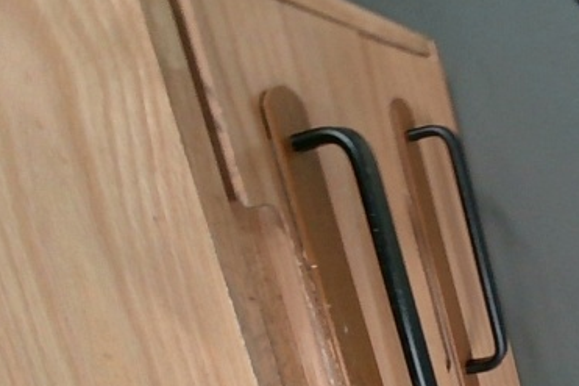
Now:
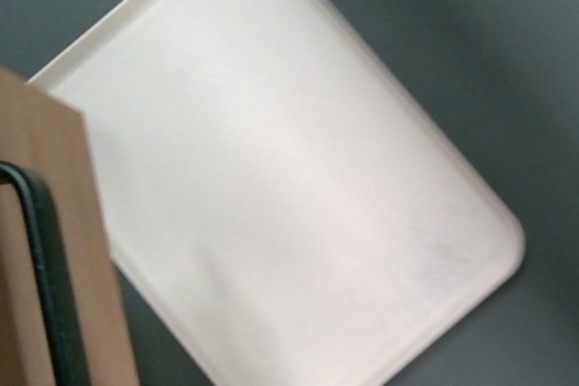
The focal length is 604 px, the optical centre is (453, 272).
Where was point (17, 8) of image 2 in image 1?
out of view
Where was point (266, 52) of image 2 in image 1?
out of view
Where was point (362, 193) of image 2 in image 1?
out of view
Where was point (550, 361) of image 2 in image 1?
out of view
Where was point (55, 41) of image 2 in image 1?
out of view
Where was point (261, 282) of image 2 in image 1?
out of view
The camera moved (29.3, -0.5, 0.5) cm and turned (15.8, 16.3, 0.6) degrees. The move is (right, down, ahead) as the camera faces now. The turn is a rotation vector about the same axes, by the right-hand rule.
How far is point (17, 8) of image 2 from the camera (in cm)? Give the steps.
Same point in image 1: out of view, so can't triangulate
Estimated depth ≈ 51.7 cm
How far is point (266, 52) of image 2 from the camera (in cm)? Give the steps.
Same point in image 1: out of view, so can't triangulate
Estimated depth ≈ 51.3 cm
